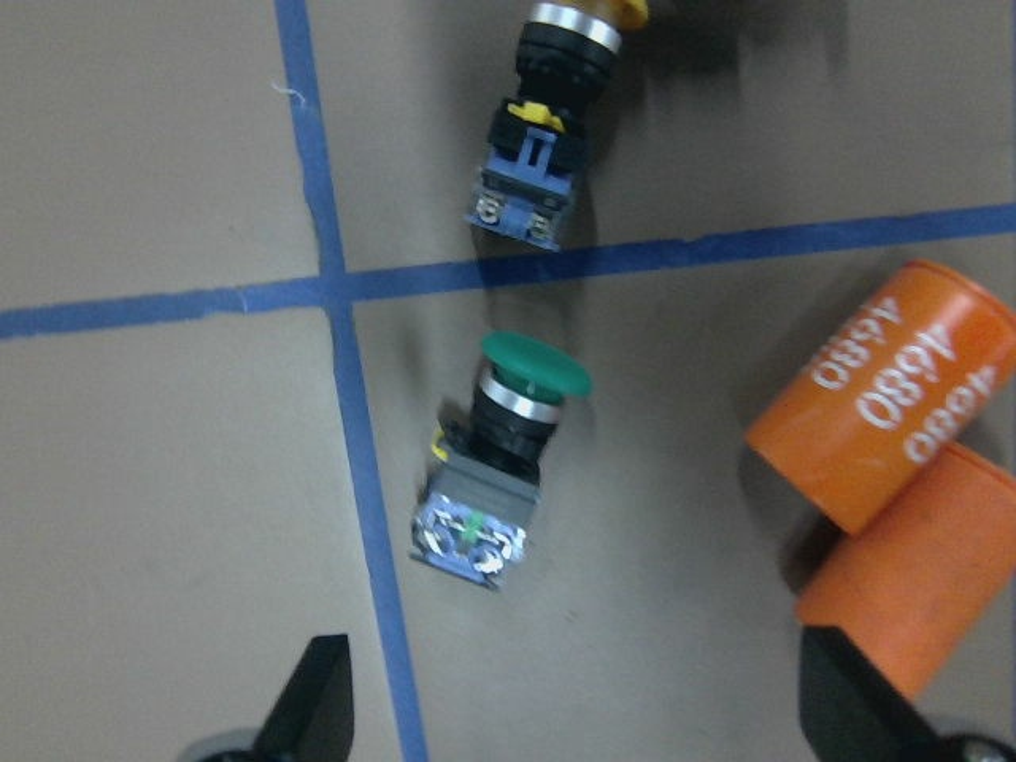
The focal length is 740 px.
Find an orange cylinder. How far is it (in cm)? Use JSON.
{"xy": [926, 353], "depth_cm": 22.7}
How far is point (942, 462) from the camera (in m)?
0.25
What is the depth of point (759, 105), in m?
0.24
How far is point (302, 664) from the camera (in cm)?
13.2
